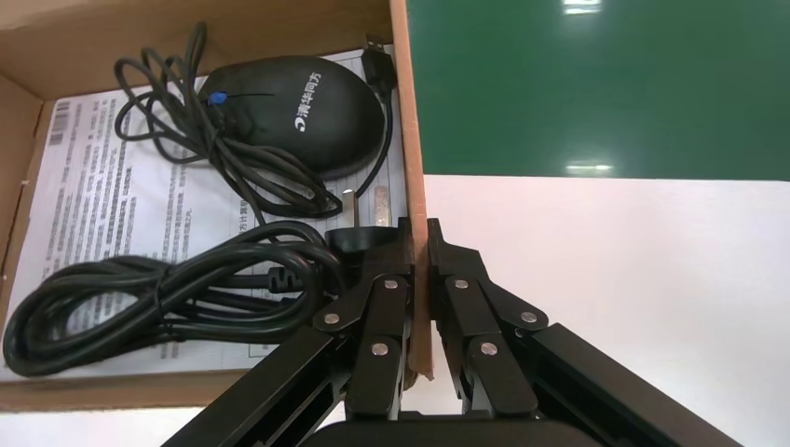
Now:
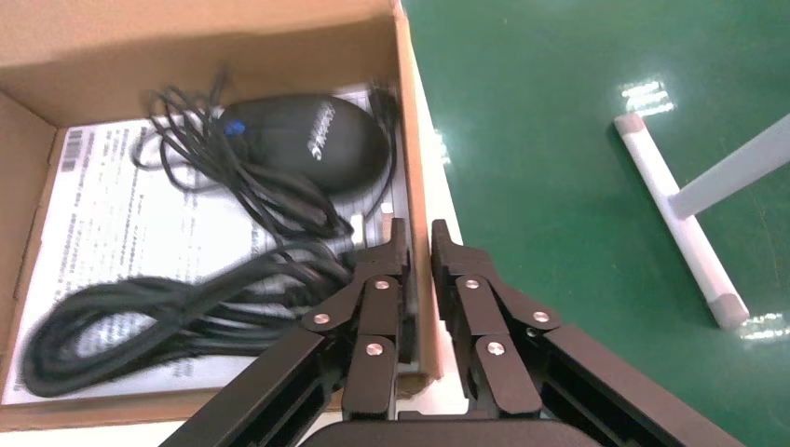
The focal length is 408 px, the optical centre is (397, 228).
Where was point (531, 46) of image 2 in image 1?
out of view
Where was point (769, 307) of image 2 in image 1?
out of view
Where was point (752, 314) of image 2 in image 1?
out of view
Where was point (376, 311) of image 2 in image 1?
on the gripper
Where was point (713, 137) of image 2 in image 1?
out of view
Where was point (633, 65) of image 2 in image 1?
out of view
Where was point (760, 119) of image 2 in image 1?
out of view
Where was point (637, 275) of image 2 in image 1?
out of view
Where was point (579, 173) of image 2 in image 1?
out of view
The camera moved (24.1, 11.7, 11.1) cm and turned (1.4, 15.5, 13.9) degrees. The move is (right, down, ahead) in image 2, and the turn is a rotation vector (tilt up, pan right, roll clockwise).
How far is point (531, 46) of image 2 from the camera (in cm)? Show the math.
Match in image 1: out of view, so can't triangulate
Depth by eye ~ 103.8 cm
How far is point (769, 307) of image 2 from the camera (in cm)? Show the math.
Match in image 1: out of view, so can't triangulate
Depth by eye ~ 83.2 cm
